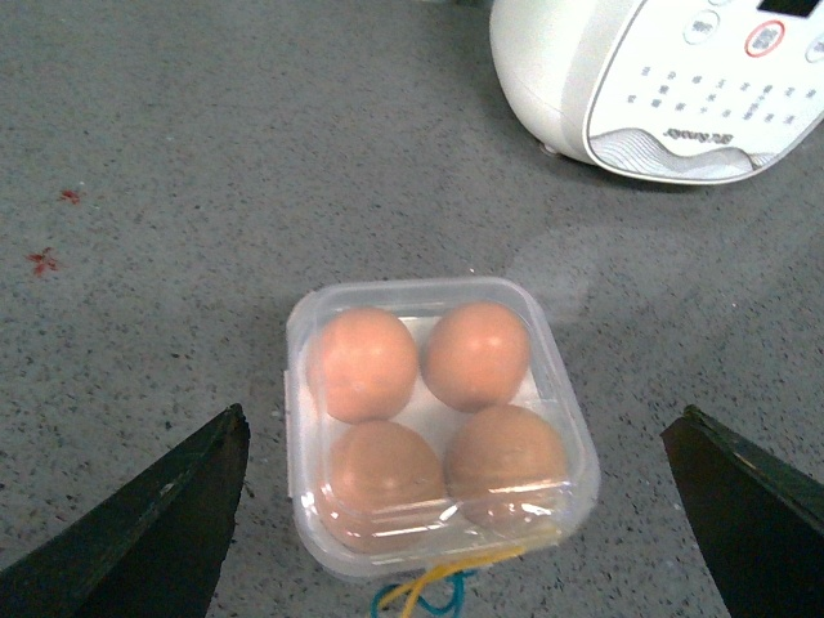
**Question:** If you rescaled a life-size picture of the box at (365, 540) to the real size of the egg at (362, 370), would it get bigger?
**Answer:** no

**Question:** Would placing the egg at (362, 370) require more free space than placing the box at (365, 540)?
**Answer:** no

